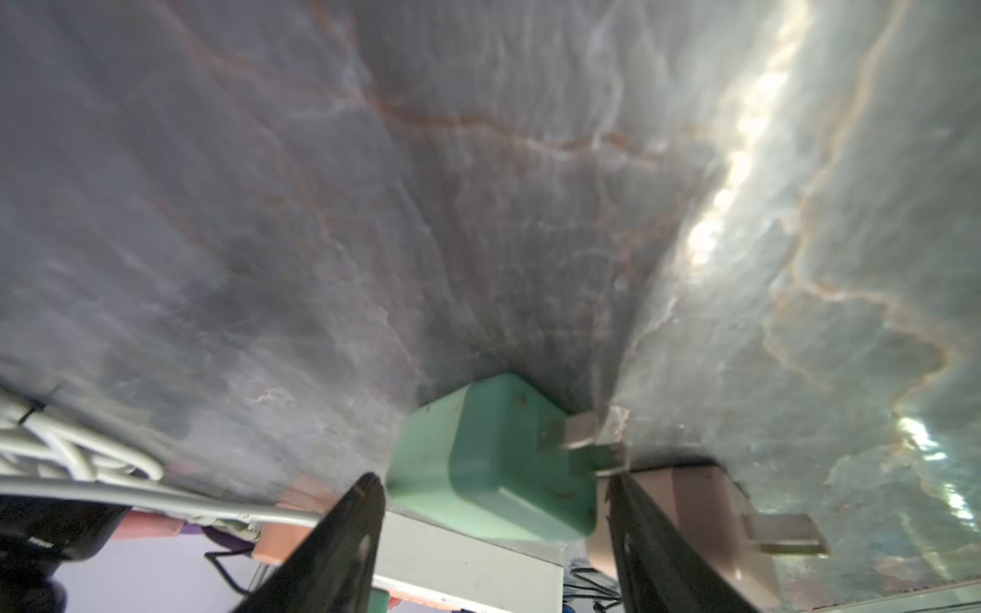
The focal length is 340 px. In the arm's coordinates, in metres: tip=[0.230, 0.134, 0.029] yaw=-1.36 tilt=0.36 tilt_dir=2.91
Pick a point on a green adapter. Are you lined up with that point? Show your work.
Green adapter: pixel (482, 471)
Going straight down, the gripper lands at: (505, 421)
Error right in the picture: about -0.003 m
Error up in the picture: about 0.024 m (as if seen from straight overhead; perspective puts the point's pixel below the landing spot)
Picture right, in the arm's axes = (cos(yaw), sin(yaw)) = (cos(-1.36), sin(-1.36)) = (0.209, -0.978)
Picture up, in the arm's axes = (-sin(yaw), cos(yaw)) = (0.978, 0.209)
Move = error right * picture right + error up * picture up = -0.003 * (0.209, -0.978) + 0.024 * (0.978, 0.209) = (0.023, 0.008) m
New position = tip + move = (0.230, 0.134) + (0.023, 0.008) = (0.253, 0.142) m
Distance to move = sqrt(0.023^2 + 0.008^2) = 0.024 m
Lined up (within 0.02 m)? 0.024 >= 0.02, so no
